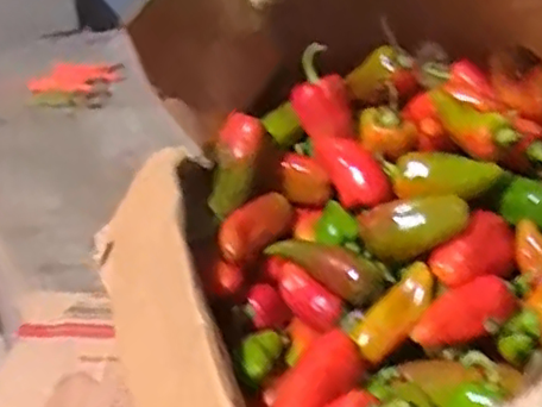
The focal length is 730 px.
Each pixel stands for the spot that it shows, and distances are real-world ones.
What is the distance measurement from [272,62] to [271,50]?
0.010 m

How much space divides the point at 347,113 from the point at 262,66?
7.8 centimetres

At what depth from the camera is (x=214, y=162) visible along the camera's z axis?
1.817ft

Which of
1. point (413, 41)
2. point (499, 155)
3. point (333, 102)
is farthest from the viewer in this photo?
point (413, 41)

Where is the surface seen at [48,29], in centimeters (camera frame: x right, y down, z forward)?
(-74.2, -58.0, 242.6)

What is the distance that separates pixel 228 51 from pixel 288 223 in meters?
0.140

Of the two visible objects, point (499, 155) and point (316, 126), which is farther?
point (316, 126)

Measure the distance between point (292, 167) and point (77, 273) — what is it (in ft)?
1.310

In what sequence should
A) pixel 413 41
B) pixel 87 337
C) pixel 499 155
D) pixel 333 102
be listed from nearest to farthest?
pixel 499 155, pixel 333 102, pixel 413 41, pixel 87 337

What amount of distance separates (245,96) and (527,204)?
234mm

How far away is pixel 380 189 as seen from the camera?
1.723ft

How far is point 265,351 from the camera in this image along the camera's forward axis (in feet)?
1.554

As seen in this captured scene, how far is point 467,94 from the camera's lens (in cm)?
57.5

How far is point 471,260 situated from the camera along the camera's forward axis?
48.7 cm

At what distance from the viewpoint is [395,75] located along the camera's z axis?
572mm

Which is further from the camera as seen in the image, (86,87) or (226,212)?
(86,87)

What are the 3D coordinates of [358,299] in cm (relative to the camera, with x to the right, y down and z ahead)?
(5.9, 6.4, 48.9)

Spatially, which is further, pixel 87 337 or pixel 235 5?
pixel 87 337

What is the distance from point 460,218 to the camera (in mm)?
487

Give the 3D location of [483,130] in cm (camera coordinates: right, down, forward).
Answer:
(14.4, -5.0, 49.7)

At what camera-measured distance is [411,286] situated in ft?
1.604

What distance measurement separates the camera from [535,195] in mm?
504

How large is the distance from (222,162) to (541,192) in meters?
0.230
